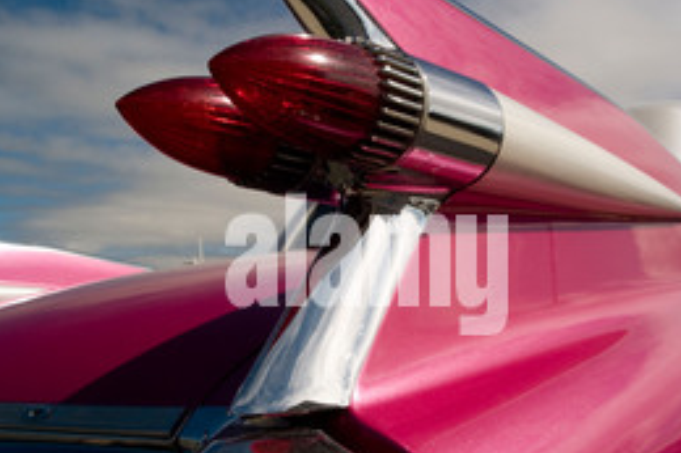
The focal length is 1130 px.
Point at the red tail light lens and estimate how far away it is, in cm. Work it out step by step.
Location: (326, 95)
Endpoints: (210, 64), (420, 119)
Size in the image = √((420 - 210)² + (119 - 64)²) = 217 px
True size ≈ 17.0 cm
Depth = focal length · true size / size in the image = 1130 · 17.0 / 217 = 88.5 cm
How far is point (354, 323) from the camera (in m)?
0.945
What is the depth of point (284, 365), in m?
0.924
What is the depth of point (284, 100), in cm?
88.1
